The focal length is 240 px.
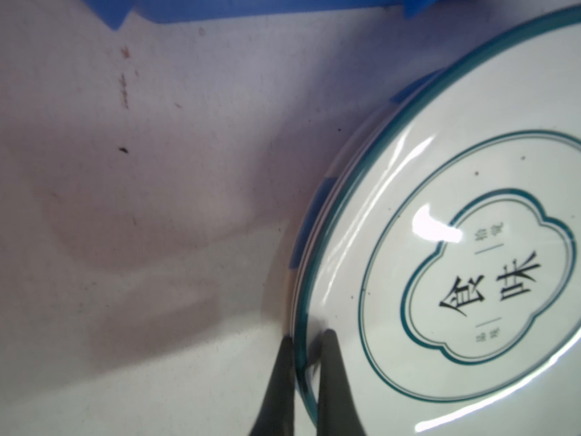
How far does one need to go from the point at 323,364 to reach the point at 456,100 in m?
0.09

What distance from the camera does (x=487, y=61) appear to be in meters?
0.07

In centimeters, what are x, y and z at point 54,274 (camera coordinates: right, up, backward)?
(-8.3, -1.9, -8.6)

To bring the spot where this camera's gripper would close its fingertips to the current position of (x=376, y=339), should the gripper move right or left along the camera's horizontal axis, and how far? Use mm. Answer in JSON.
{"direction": "right", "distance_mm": 38}

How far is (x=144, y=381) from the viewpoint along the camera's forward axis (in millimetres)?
107

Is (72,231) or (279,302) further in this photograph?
(279,302)

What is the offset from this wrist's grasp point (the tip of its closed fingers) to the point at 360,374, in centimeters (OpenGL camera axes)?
(3.2, -1.6, -1.6)

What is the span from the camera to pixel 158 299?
10.0 cm

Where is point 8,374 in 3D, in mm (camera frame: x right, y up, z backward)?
(-103, -53, -90)

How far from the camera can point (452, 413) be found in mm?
135

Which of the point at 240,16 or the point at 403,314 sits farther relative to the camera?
the point at 403,314

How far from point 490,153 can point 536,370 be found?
12.8 centimetres

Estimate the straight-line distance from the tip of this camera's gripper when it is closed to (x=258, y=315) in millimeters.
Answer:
27

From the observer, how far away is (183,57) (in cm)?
8.1

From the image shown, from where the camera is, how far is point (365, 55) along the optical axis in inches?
3.88

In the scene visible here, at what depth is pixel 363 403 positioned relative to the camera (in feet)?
0.38

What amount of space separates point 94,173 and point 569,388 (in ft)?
0.88

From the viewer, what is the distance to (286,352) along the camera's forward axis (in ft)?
0.27

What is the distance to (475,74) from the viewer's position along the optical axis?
2.81 inches

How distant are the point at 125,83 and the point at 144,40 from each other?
14 mm

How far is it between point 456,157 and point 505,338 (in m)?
0.10

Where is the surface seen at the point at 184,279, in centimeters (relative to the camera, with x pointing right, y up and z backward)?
(-4.4, -2.4, -10.1)

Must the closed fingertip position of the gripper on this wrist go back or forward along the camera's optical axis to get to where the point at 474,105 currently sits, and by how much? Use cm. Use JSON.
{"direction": "back", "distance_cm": 1.7}

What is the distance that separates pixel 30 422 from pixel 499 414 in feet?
0.76

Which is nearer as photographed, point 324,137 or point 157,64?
point 157,64
